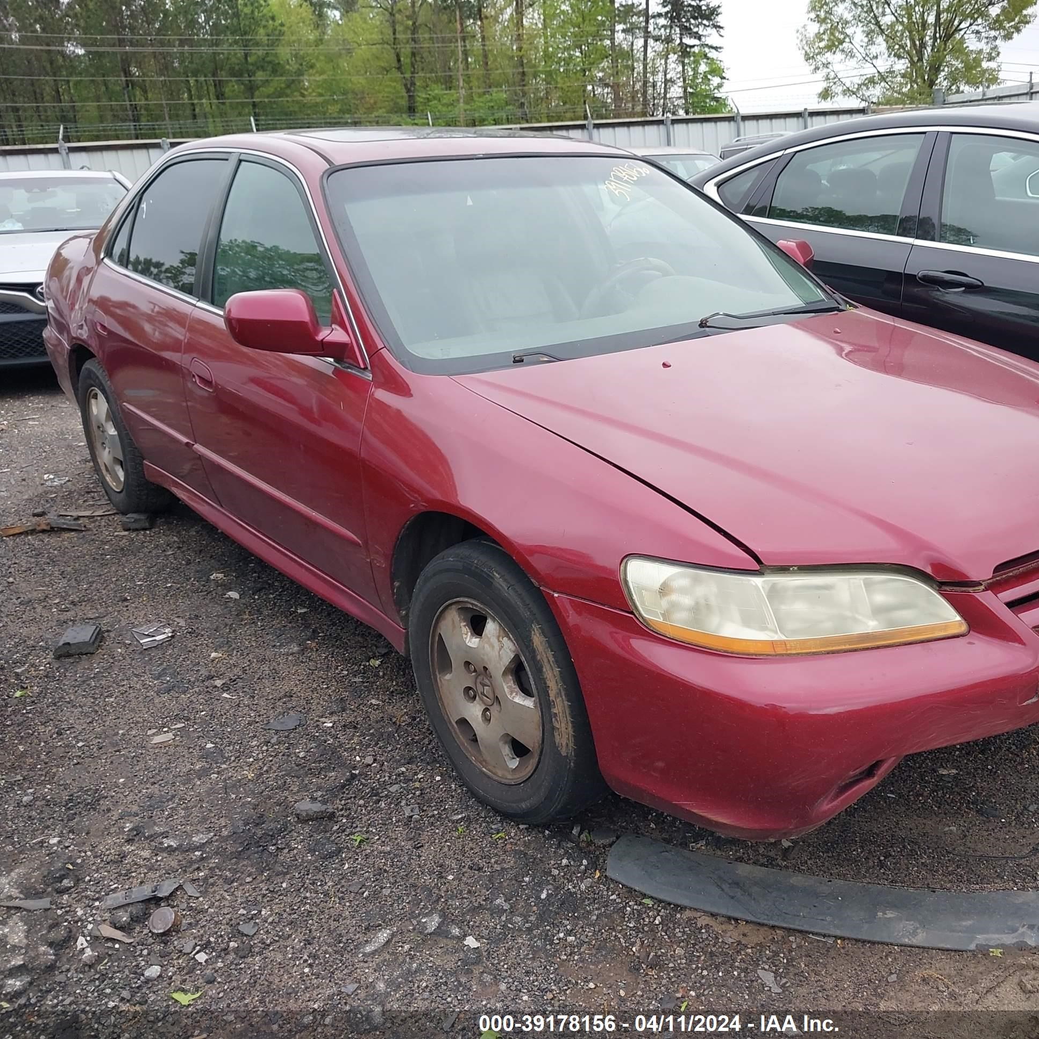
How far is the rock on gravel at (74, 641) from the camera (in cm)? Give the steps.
Edge pixels: (56, 645), (101, 638)
Actual span ≈ 15.6 cm
Span in pixels = √((101 - 56)² + (645 - 638)²) = 46 px
Focal length ≈ 1060 px
Distance from the camera = focal length · actual span / span in pixels = 1060 · 15.6 / 46 = 359.5 cm
